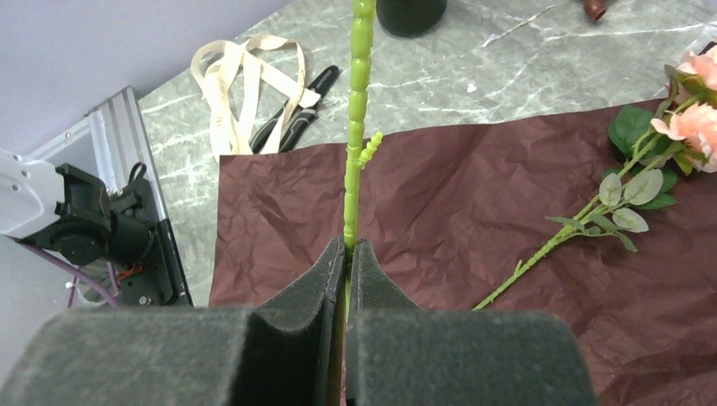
[request] If I'm looking through this camera, how far away is the flower at (689, 123)?
[reply] 32.1cm
[request] distance from camera to the bare green stem at (358, 102)?
[reply] 10.7cm
[request] Which one is less deep in the scene, the spot at (394, 161) or the spot at (451, 359)?
[reply] the spot at (451, 359)
[request] Give me the depth of the spot at (393, 233).
[reply] 40.2cm
